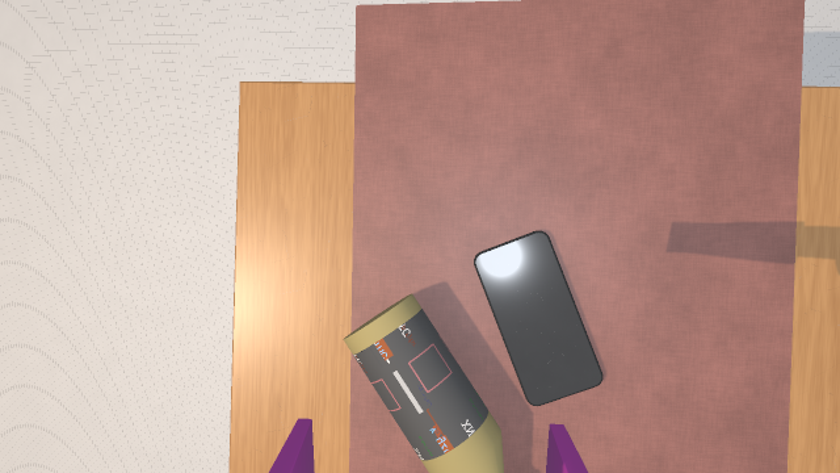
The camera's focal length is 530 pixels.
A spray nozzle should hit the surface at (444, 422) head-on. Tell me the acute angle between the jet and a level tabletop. ~78°
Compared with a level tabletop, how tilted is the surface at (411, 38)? ~0°
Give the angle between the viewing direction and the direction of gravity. ~7°
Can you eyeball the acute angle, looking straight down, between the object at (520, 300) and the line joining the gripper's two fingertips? ~68°
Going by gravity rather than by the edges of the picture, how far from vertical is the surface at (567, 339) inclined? ~90°
